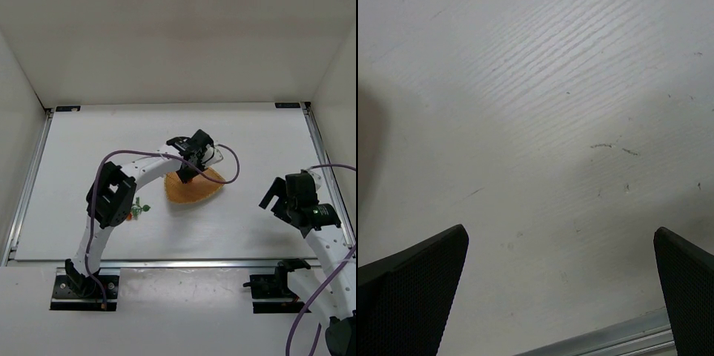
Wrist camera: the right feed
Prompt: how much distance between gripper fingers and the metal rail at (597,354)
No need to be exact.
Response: It's 19 centimeters.

